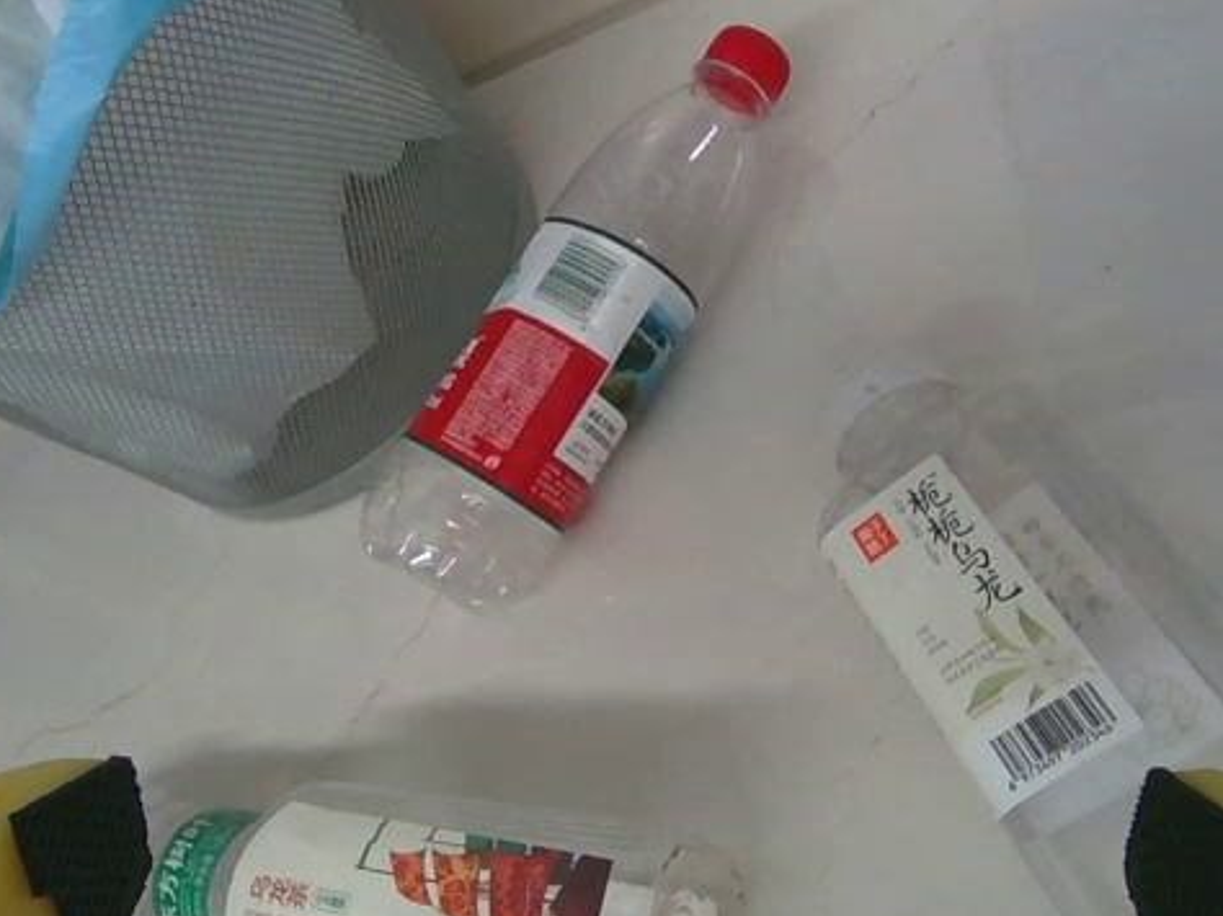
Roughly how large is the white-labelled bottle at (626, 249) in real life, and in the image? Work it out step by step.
Real span ~ 22.5 cm
Endpoints: (429, 580), (757, 31)
Apparent span = sqrt((757 - 429)**2 + (580 - 31)**2) = 640 px
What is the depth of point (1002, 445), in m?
0.299
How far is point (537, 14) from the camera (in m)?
0.518
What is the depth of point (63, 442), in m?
0.363
